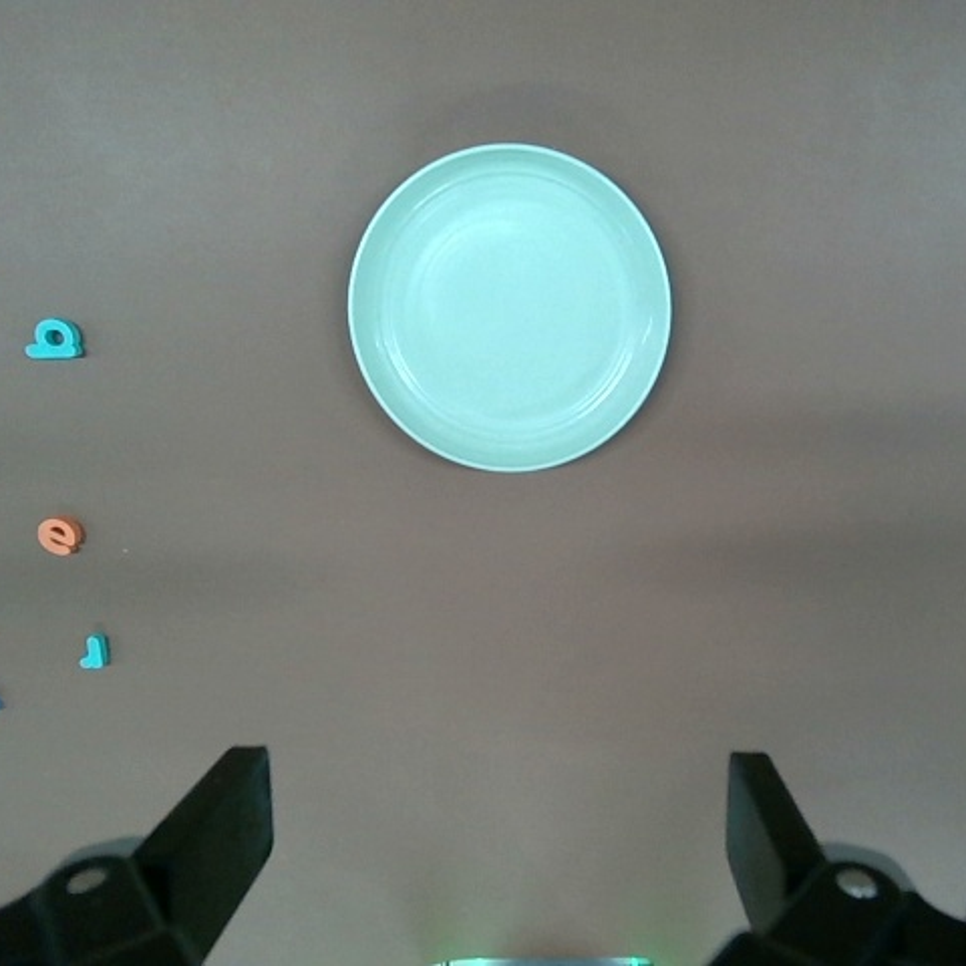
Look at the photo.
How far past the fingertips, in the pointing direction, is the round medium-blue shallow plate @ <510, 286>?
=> roughly 350 millimetres
